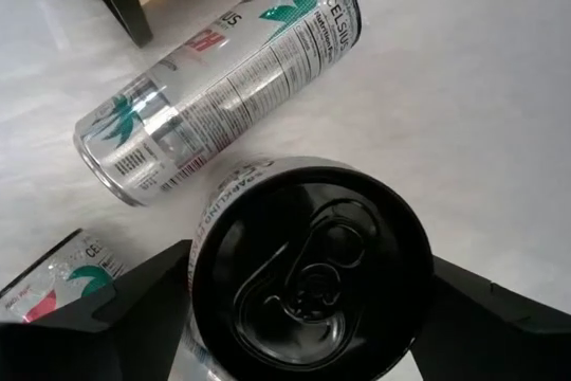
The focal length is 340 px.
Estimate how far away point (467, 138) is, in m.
0.265
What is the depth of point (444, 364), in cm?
7.5
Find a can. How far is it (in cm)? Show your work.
Pixel: (183, 110)
Edges: (189, 39), (252, 124)
Apparent span = √((252 − 189)² + (124 − 39)²) = 106 px
True span ≈ 5.3 cm
Depth = focal length × true span ÷ apparent span = 340 × 5.3 ÷ 106 = 17.0 cm
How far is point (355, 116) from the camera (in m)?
0.244
